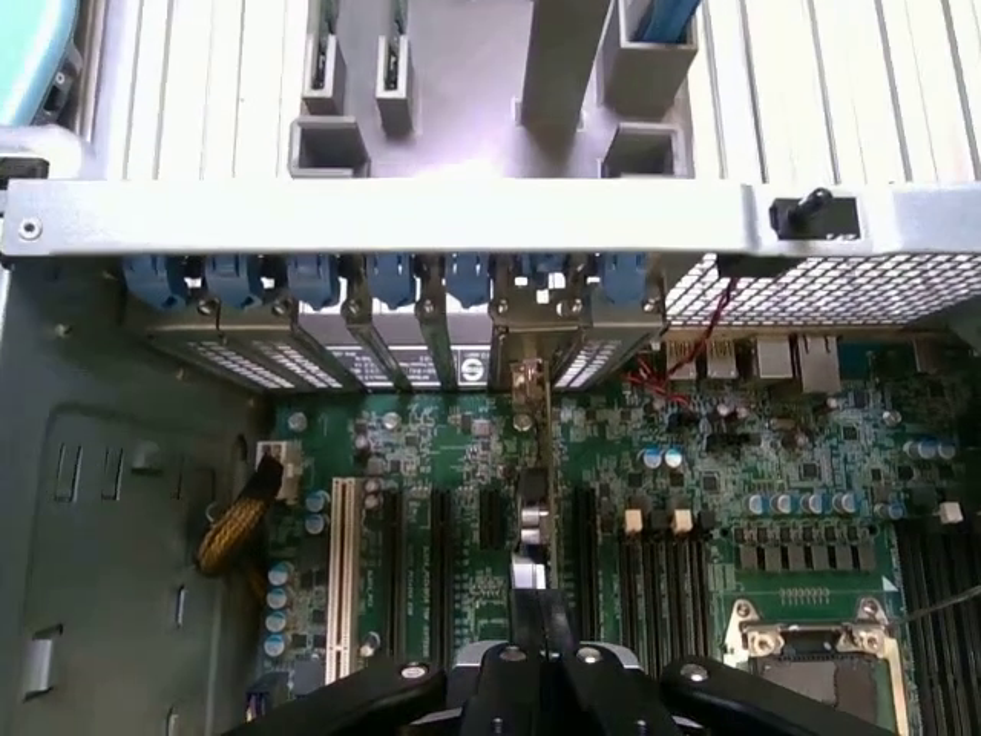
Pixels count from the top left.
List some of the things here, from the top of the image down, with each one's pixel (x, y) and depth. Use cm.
blue plastic clip: [466, 275]; 15.7 cm
blue plastic clip: [390, 276]; 15.6 cm
blue plastic clip: [623, 276]; 15.9 cm
blue plastic clip: [235, 279]; 15.5 cm
blue plastic clip: [313, 279]; 15.6 cm
blue plastic clip: [160, 282]; 15.6 cm
red wire: [646, 377]; 27.1 cm
light blue round object: [946, 451]; 27.3 cm
light blue round object: [673, 457]; 26.3 cm
light blue round object: [652, 459]; 26.4 cm
light blue round object: [314, 502]; 26.0 cm
light blue round object: [782, 503]; 26.1 cm
light blue round object: [845, 503]; 26.0 cm
light blue round object: [814, 505]; 26.0 cm
green motherboard: [688, 519]; 24.9 cm
light blue round object: [279, 574]; 25.4 cm
light blue round object: [276, 598]; 25.1 cm
light blue round object: [276, 621]; 24.9 cm
light blue round object: [273, 646]; 24.7 cm

